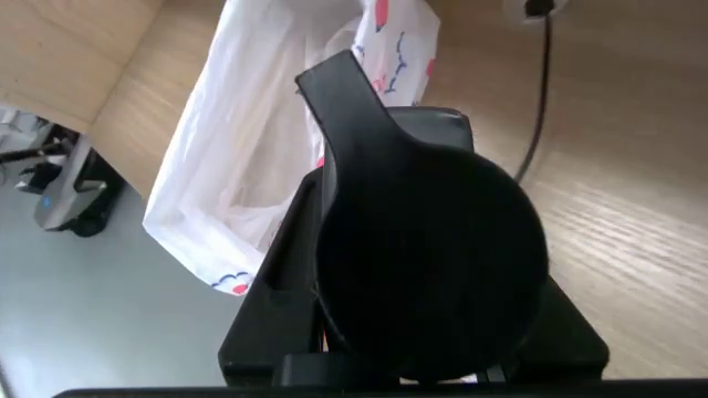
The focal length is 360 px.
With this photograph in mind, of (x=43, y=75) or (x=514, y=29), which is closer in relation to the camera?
(x=514, y=29)

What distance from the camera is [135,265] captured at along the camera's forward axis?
155.6 cm

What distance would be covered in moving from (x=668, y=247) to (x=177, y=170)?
365 millimetres

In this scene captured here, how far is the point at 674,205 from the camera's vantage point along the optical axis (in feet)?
0.802

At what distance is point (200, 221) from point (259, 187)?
82 millimetres

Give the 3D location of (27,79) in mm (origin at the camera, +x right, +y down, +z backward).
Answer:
(-480, -180, -531)

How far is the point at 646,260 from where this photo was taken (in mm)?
242

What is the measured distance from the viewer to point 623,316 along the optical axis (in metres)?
0.239

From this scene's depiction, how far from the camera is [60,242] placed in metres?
1.860

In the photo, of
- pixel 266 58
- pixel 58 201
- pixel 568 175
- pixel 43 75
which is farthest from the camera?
pixel 58 201

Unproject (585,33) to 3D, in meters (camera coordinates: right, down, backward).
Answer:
(0.197, -0.142, -0.304)

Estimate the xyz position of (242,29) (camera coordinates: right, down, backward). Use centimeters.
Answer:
(-10.5, -16.4, -34.5)

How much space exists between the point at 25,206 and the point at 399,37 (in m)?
2.700

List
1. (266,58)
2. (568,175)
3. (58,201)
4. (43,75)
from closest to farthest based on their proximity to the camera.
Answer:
(568,175) → (266,58) → (43,75) → (58,201)

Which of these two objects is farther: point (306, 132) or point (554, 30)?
point (306, 132)

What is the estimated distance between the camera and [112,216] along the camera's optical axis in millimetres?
1730

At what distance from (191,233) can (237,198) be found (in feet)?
0.314

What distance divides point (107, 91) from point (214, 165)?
1.386 ft

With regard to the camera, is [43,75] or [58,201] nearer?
[43,75]

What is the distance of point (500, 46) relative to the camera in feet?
1.097

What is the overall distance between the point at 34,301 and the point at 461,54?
7.589 ft

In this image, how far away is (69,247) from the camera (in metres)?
1.816

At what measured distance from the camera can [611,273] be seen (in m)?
0.248
